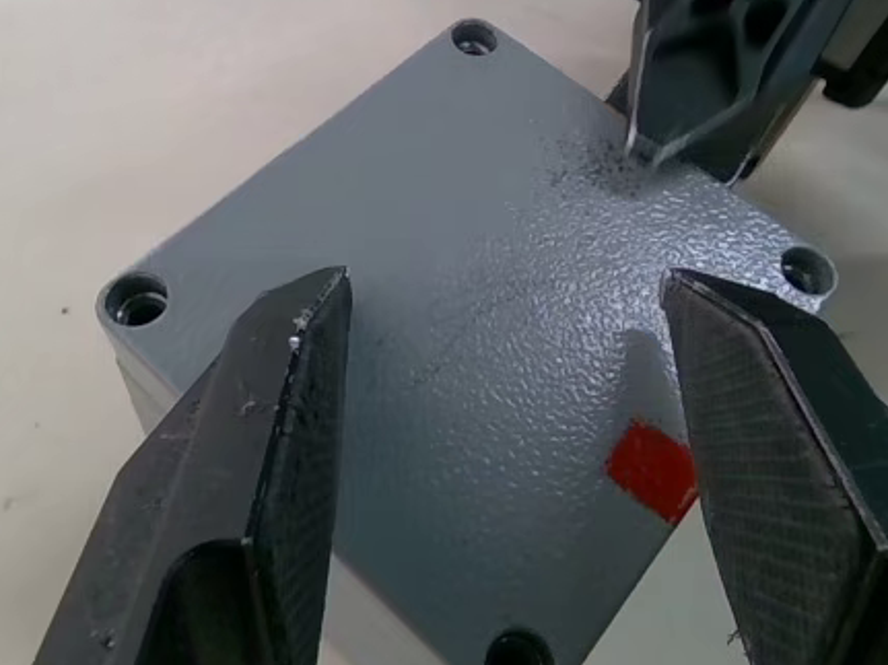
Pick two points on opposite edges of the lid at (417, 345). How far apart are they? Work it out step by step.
True span ≈ 7.0 cm
Endpoints: (215, 205), (676, 526)
Span in pixels = √((676 − 215)² + (526 − 205)²) = 562 px
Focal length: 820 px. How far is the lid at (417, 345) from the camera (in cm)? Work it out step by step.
Depth = focal length × true span ÷ span in pixels = 820 × 7.0 ÷ 562 = 10.2 cm
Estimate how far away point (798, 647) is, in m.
0.065
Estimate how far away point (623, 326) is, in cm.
10.6
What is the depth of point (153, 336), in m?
0.097
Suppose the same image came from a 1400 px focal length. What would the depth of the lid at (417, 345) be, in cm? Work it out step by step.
Depth = focal length × true span ÷ span in pixels = 1400 × 7.0 ÷ 562 = 17.4 cm
